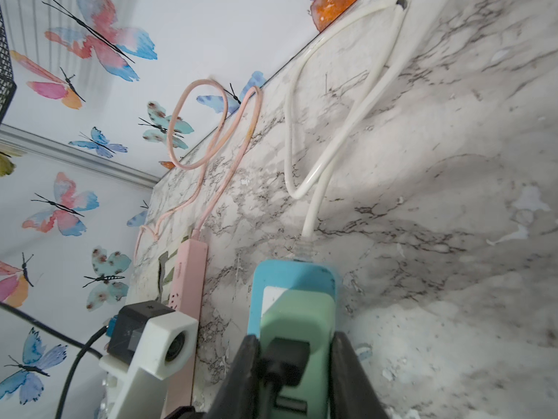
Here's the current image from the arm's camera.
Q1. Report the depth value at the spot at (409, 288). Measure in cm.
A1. 13.7

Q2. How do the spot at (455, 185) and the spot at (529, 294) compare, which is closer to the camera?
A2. spot at (529, 294)

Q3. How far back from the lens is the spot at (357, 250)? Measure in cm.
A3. 16.8

